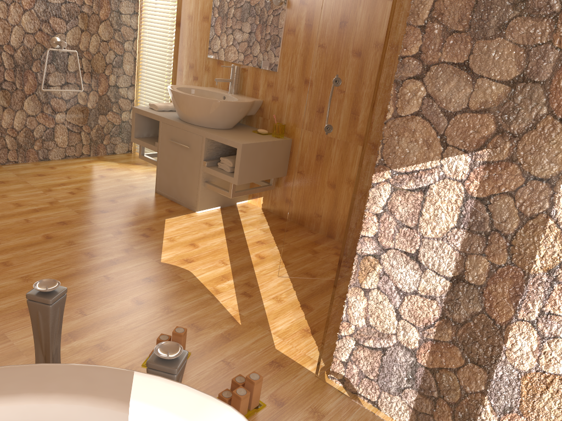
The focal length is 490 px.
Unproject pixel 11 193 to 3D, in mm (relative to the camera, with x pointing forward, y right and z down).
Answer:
(3187, -1766, -113)

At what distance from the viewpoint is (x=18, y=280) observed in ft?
7.30

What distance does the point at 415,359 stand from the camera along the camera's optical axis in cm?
160

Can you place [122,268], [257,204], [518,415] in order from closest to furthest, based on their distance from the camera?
1. [518,415]
2. [122,268]
3. [257,204]

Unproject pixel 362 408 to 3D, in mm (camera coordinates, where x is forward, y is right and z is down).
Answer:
(1769, 296, 719)

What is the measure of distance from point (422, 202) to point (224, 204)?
2.19 metres

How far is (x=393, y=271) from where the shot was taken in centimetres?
160

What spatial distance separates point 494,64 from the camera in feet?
4.26

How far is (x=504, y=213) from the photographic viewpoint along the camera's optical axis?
4.42 feet

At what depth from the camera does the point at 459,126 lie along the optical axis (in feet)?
4.54

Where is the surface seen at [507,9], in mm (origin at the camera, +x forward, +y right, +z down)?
(1255, 585, -520)

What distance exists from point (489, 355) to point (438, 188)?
20.4 inches

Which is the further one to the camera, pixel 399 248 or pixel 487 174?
pixel 399 248

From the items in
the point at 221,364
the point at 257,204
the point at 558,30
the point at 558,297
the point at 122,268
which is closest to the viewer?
the point at 558,30

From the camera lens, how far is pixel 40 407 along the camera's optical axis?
69 cm

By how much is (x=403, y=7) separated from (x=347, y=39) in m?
0.80

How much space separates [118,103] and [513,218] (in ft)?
12.0

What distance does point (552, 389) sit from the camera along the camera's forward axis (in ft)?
4.41

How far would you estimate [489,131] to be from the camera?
4.37 ft

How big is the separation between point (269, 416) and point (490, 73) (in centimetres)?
128

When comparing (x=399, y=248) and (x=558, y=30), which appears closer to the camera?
(x=558, y=30)

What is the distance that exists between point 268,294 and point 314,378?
63 centimetres

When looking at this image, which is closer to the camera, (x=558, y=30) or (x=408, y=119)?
(x=558, y=30)
